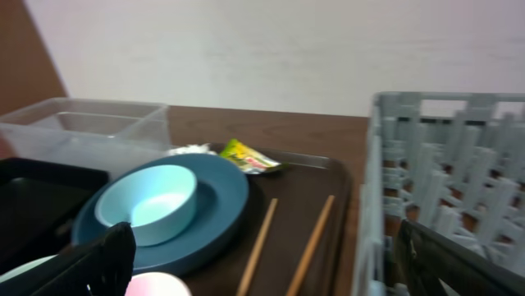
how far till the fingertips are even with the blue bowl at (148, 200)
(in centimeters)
About 23.9 centimeters, forward only.
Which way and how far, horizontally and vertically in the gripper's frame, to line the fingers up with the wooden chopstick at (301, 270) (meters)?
It's 0.041 meters right and 0.155 meters down.
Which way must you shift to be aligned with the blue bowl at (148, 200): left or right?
Left, I think.
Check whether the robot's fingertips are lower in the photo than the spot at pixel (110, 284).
No.
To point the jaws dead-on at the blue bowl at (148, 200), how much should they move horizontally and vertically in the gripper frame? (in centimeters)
Move the gripper 16.0 centimeters left and 15.4 centimeters down.
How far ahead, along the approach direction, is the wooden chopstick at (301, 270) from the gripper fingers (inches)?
Something like 4.8 inches.
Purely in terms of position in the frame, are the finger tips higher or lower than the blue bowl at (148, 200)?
The finger tips are lower in the frame.
